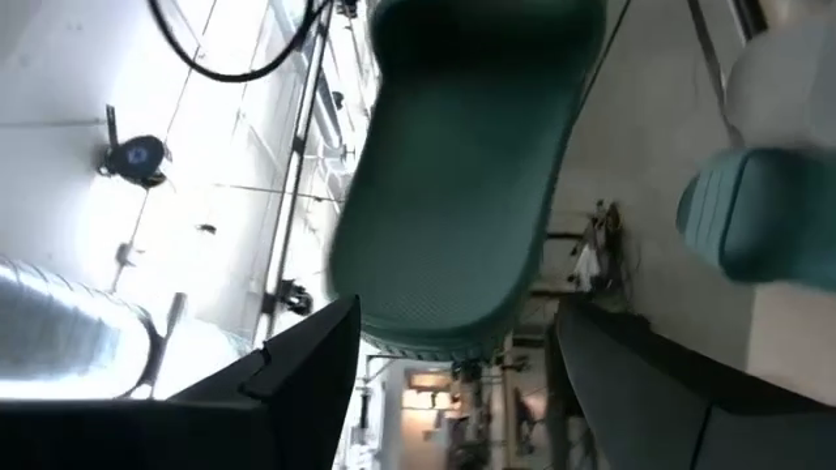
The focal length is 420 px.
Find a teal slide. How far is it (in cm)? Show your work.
Position in the image: (446, 112)
Endpoints: (364, 153), (553, 187)
Span in pixels = √((553 - 364)² + (187 - 153)²) = 192 px
True span ≈ 8.3 cm
Distance = focal length · true span / span in pixels = 420 · 8.3 / 192 = 18.2 cm
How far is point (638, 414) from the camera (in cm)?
7.3
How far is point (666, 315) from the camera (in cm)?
232.2
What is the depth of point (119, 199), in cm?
256.4
